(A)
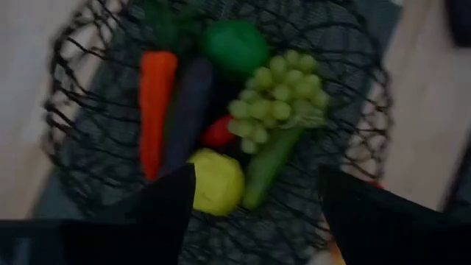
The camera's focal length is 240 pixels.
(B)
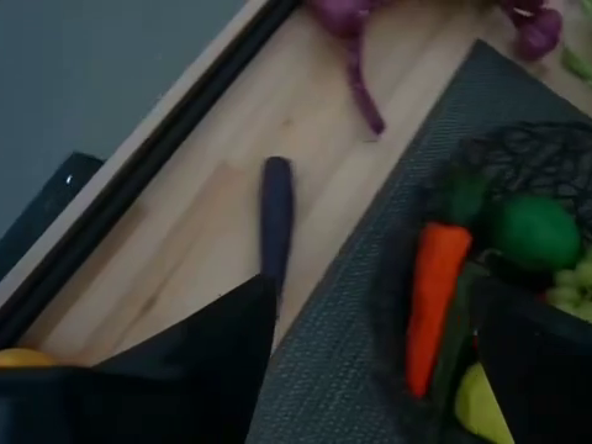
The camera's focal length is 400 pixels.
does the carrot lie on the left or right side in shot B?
right
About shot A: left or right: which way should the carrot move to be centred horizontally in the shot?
right
